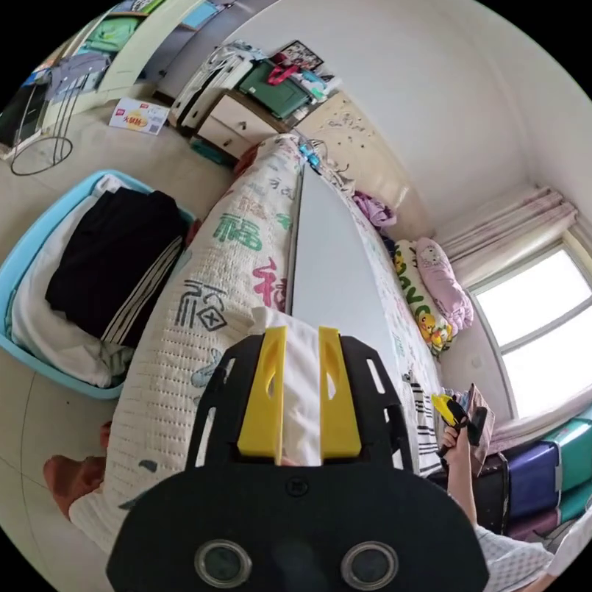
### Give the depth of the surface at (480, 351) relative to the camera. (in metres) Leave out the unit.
1.85

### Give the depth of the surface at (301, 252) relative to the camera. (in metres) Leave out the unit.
0.65

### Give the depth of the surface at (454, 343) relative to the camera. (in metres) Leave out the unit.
2.16

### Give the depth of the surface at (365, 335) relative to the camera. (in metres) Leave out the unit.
0.70

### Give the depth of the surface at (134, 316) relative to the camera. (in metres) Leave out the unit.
0.49

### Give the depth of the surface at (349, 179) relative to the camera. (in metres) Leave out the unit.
2.18

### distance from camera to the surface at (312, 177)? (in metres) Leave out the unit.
1.46

